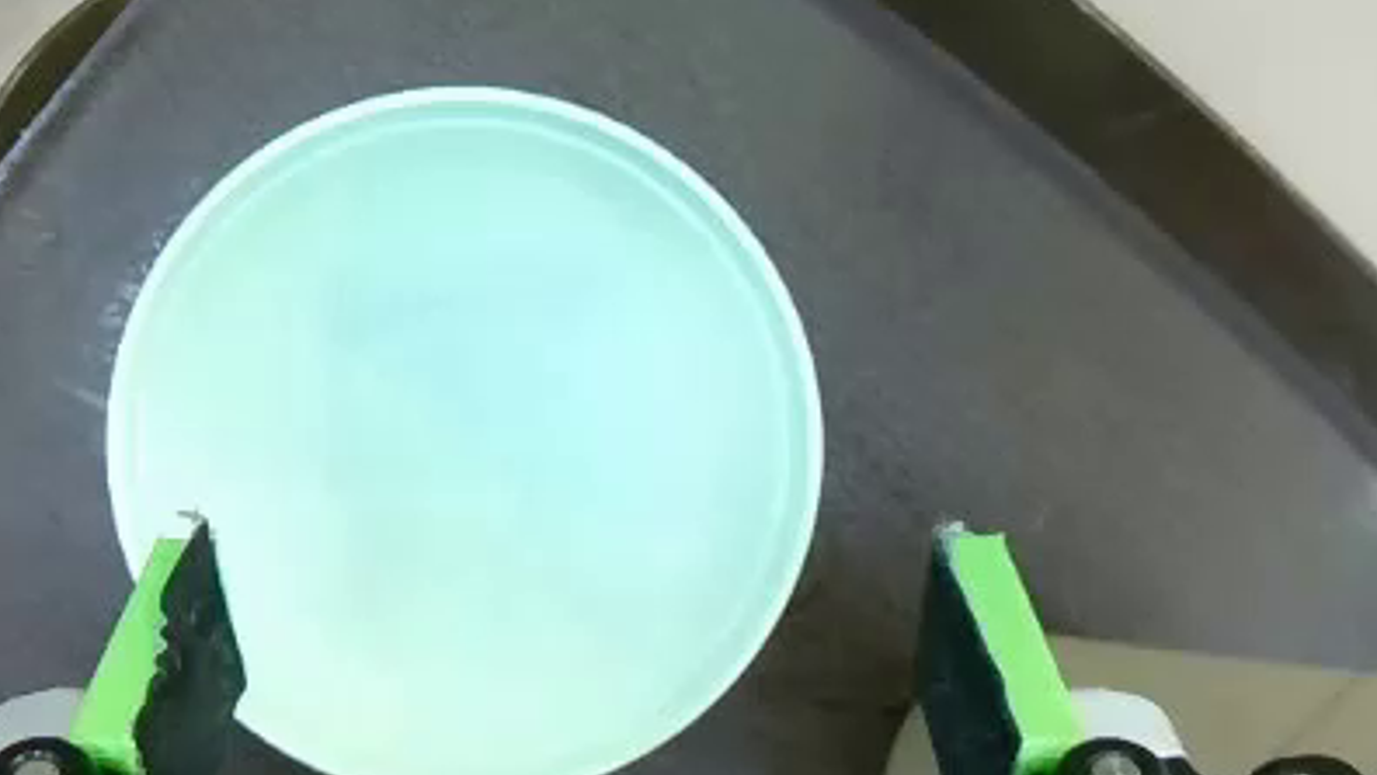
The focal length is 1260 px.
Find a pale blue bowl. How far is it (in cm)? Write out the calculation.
Location: (467, 366)
Endpoints: (259, 150), (681, 729)
Size in the image = √((681 - 259)² + (729 - 150)²) = 716 px
Real size ≈ 11.2 cm
Distance from the camera = focal length × real size / size in the image = 1260 × 11.2 / 716 = 19.7 cm
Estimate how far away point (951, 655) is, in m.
0.12
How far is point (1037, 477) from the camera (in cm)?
25.9
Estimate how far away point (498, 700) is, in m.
0.19
